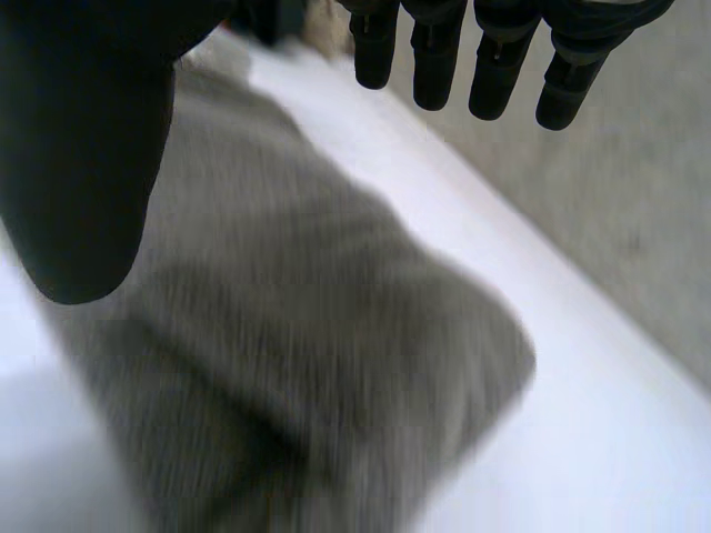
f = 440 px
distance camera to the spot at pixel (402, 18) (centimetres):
75.2
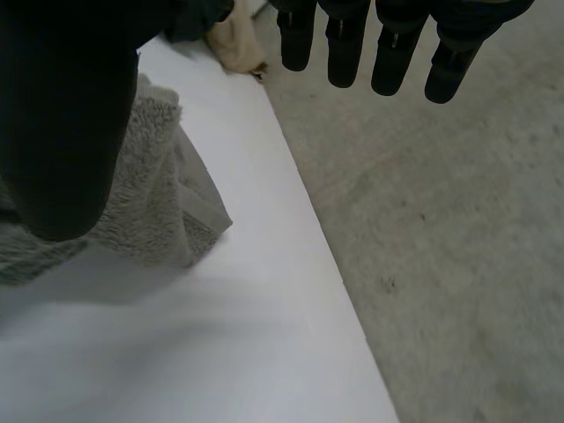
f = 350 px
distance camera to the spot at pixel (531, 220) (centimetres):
47.1
